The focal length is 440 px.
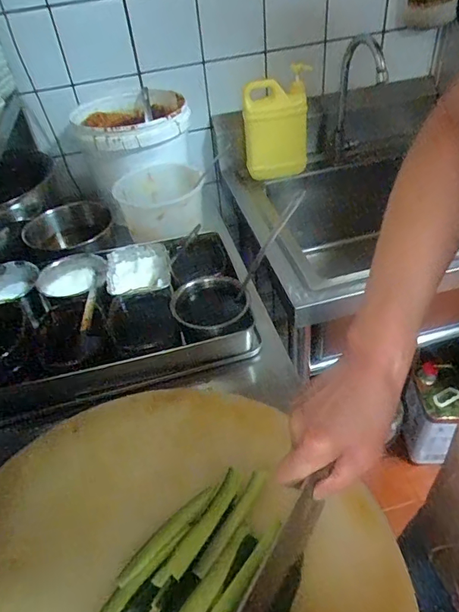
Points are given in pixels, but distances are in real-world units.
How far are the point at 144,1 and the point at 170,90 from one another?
0.766ft

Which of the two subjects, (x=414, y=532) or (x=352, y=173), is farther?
(x=352, y=173)

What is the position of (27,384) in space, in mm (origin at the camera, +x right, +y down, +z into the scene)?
(-273, 106, 597)

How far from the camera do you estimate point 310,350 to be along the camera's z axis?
3.061 ft

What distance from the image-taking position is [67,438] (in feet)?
1.689

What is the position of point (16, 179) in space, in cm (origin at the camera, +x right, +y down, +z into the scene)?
(-52.2, -31.0, 108.7)

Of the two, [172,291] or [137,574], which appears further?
[172,291]

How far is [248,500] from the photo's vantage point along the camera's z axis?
0.439m

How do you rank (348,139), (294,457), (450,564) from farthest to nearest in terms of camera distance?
1. (348,139)
2. (450,564)
3. (294,457)

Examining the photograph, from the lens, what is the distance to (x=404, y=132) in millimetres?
1154

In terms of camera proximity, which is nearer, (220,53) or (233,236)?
(220,53)

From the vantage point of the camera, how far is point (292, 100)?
1002 millimetres

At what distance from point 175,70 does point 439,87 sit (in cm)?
67.9

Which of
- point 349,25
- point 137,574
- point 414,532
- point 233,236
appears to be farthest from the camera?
point 233,236

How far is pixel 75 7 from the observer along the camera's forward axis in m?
1.028

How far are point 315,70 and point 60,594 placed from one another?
103.7 cm

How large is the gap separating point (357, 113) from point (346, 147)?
0.087 m

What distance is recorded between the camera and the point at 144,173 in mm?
893

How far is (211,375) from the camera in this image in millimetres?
668

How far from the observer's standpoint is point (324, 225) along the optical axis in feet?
3.994

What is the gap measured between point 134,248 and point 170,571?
0.566 metres

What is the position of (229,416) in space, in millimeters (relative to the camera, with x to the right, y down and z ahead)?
(0, 129, 517)

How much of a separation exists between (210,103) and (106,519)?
0.947 meters
